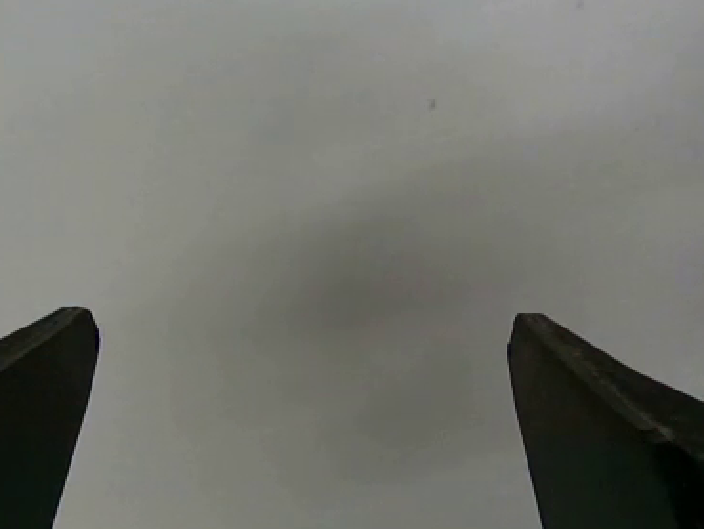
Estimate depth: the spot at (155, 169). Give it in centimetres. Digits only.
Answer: 31.3
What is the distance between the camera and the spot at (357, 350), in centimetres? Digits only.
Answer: 33.1
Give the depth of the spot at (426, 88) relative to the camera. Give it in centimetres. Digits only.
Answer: 29.4
